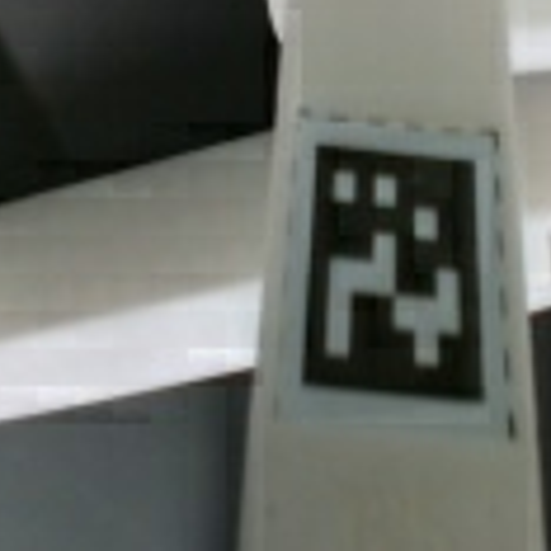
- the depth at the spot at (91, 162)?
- 224 millimeters
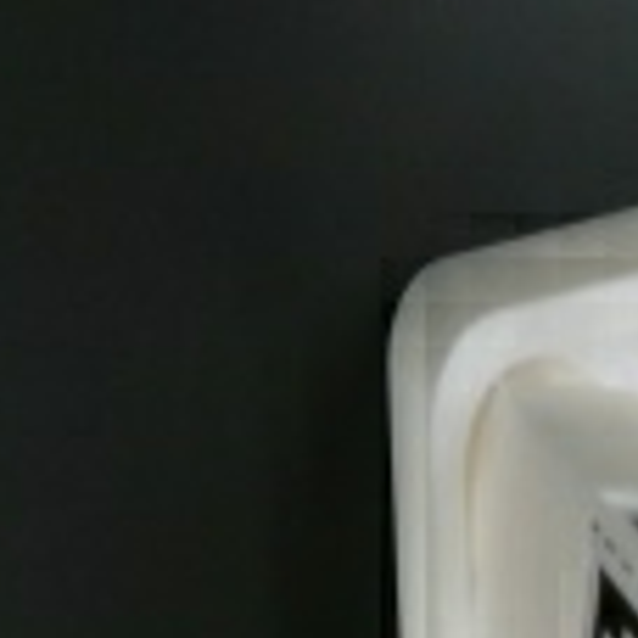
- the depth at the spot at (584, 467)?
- 149 millimeters
